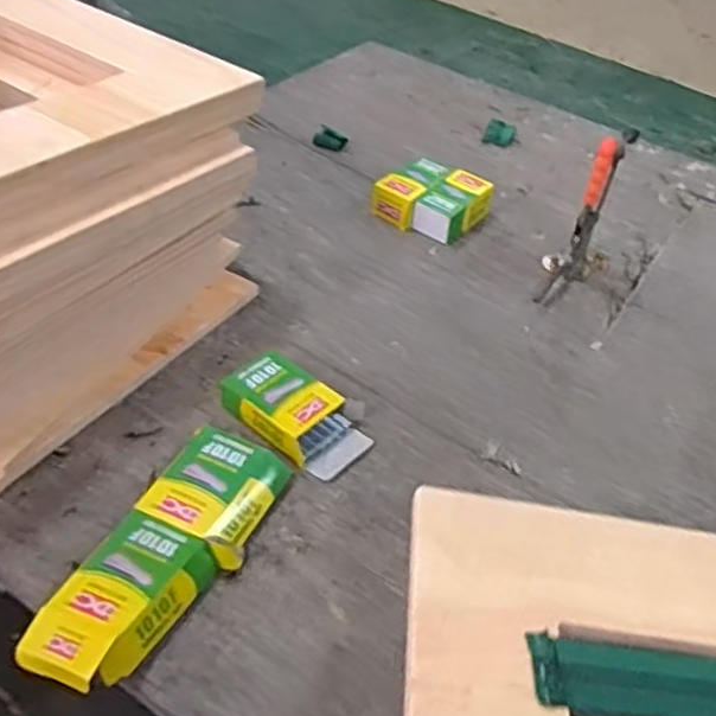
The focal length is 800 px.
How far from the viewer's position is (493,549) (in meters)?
0.585

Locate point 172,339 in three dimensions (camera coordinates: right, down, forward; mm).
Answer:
(-203, -27, 925)

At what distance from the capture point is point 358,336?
0.983 metres

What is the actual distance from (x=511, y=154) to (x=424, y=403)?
0.604 meters

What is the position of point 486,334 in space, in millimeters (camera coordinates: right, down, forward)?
(165, -34, 996)

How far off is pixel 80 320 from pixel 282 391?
0.211 m

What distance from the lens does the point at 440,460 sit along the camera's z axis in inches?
33.06

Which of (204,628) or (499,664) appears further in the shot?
(204,628)

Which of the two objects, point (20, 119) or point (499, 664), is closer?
point (499, 664)

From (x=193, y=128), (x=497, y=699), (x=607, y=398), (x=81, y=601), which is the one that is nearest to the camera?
(x=497, y=699)

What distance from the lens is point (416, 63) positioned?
1.577 metres

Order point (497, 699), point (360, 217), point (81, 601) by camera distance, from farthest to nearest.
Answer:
1. point (360, 217)
2. point (81, 601)
3. point (497, 699)

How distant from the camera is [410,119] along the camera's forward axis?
1366mm

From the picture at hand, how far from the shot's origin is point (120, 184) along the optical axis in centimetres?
76.7

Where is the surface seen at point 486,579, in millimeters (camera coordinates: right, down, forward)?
(92, 148, 569)

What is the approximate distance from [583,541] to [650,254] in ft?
2.208

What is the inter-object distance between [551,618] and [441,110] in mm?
1038

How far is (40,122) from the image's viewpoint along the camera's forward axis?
0.737 metres

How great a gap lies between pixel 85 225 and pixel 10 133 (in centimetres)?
10.3

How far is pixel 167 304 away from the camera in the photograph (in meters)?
0.932

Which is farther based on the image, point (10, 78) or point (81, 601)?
point (10, 78)

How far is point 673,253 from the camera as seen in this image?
1170mm

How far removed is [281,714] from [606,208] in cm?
88.4
